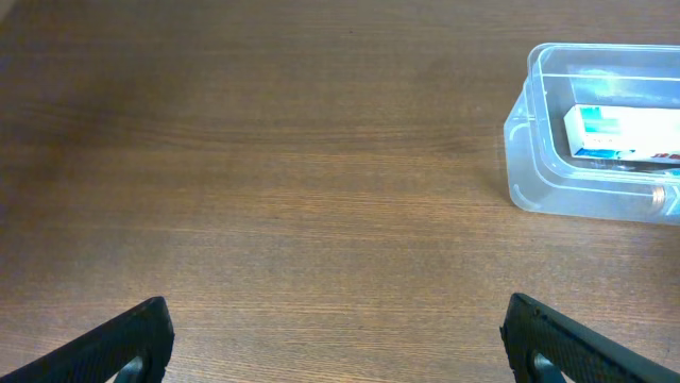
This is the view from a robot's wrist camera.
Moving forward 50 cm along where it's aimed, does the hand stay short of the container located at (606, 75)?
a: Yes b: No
b
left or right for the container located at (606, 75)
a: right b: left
a
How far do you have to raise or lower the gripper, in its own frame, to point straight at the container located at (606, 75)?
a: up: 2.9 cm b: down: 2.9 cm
a
